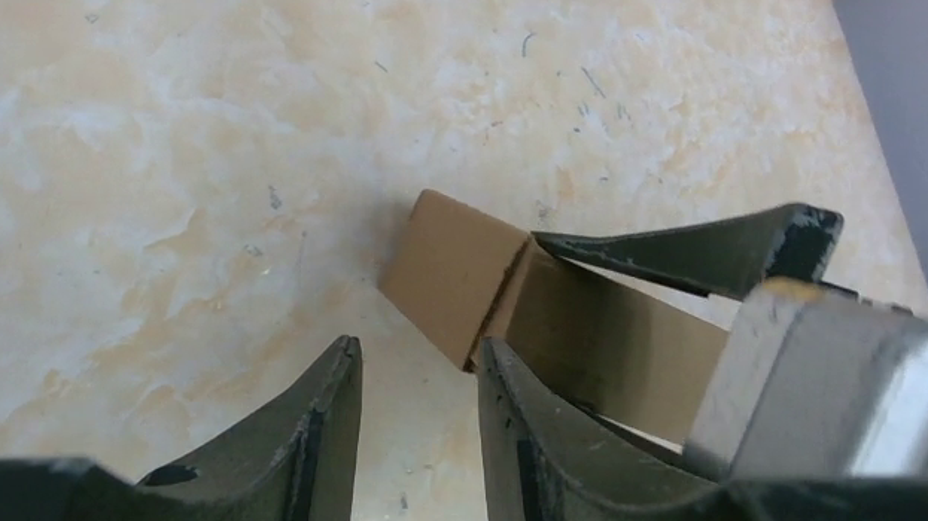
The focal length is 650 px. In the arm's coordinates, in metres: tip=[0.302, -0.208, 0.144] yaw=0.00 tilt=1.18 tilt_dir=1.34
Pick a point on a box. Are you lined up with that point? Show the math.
Box: pixel (620, 350)
Spot straight below the gripper: (257, 381)
Gap right in the picture: about 0.104 m
Gap up in the picture: about 0.009 m
Picture right, in the arm's axes = (cos(yaw), sin(yaw)) = (cos(0.00), sin(0.00)) = (1.000, 0.000)
Picture up, in the arm's axes = (-sin(yaw), cos(yaw)) = (0.000, 1.000)
Move = gap right * picture right + gap up * picture up = 0.104 * (1.000, 0.000) + 0.009 * (0.000, 1.000) = (0.104, 0.009) m
New position = tip + move = (0.302, -0.208) + (0.104, 0.009) = (0.406, -0.199) m
Distance to move = sqrt(0.104^2 + 0.009^2) = 0.104 m
Lined up (within 0.02 m)? 0.104 >= 0.02, so no
